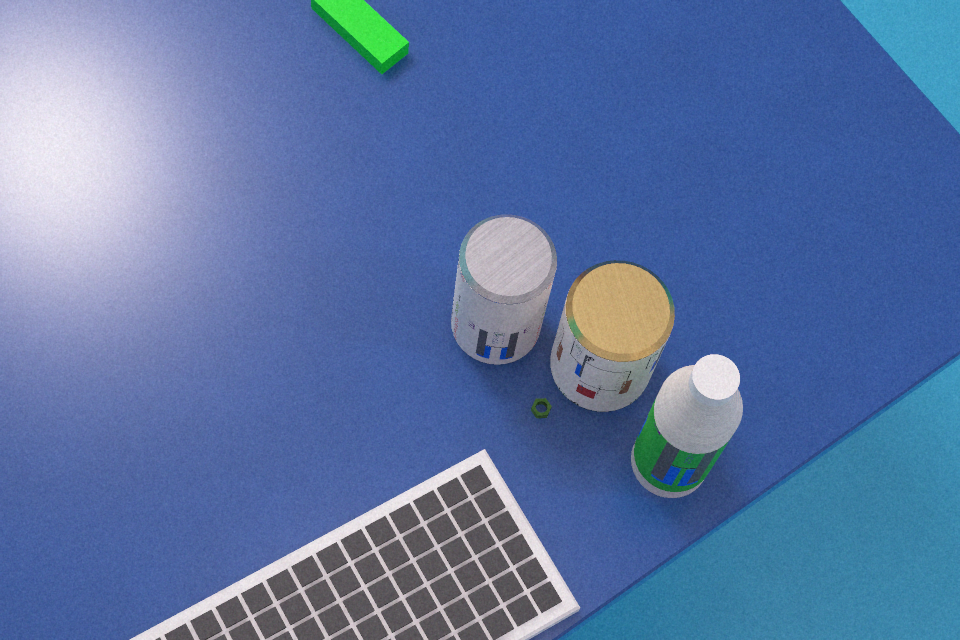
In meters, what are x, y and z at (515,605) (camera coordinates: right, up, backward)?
(0.024, -0.194, -1.135)

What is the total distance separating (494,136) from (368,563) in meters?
0.353

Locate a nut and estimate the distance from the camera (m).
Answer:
(545,404), 1.205 m

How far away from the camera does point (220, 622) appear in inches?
44.12

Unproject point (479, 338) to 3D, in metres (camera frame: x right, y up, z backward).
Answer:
(0.000, -0.013, -1.175)

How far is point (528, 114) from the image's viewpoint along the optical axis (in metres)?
1.299

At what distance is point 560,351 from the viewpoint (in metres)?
1.165

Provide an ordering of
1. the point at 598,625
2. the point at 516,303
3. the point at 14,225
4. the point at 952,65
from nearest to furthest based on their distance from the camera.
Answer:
the point at 516,303 < the point at 14,225 < the point at 598,625 < the point at 952,65

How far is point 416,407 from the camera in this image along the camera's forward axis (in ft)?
3.944

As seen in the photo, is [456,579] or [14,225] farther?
[14,225]

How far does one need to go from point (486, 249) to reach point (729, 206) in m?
0.250

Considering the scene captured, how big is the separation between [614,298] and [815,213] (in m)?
0.240

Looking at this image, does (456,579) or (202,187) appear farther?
(202,187)

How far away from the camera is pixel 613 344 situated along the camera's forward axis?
1.111m

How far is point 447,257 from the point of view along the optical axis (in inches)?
49.15

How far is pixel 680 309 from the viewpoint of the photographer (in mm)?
1244

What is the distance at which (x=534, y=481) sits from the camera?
1187 mm
